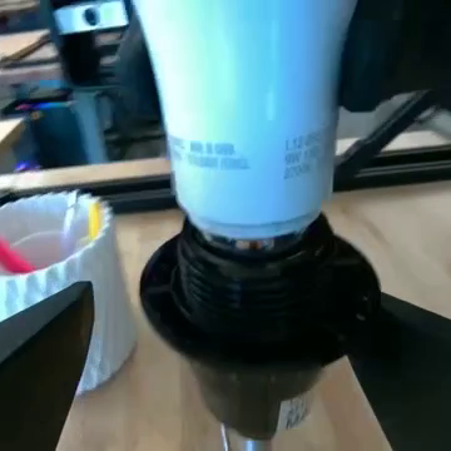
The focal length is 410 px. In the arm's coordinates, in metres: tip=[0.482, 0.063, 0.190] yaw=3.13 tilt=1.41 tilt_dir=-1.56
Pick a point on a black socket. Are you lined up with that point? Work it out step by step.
Black socket: at (256, 295)
Spot straight below the gripper: below the picture
Error right in the picture ≈ 0.007 m
Error up in the picture ≈ -0.024 m (measured parallel to the ground, though from here the point appears above the landing spot)
Picture right, in the arm's axes = (cos(yaw), sin(yaw)) = (cos(3.13), sin(3.13)) = (-1.000, 0.012)
Picture up, in the arm's axes = (-sin(yaw), cos(yaw)) = (-0.012, -1.000)
Move = error right × picture right + error up × picture up = 0.007 × (-1.000, 0.012) + (-0.024) × (-0.012, -1.000) = (-0.007, 0.024) m
Target = tip + move = (0.482, 0.063) + (-0.007, 0.024) = (0.475, 0.087) m
Distance to move = √((-0.007)² + 0.024²) = 0.025 m
Lined up (within 0.02 m)? 0.025 ≥ 0.02, so no
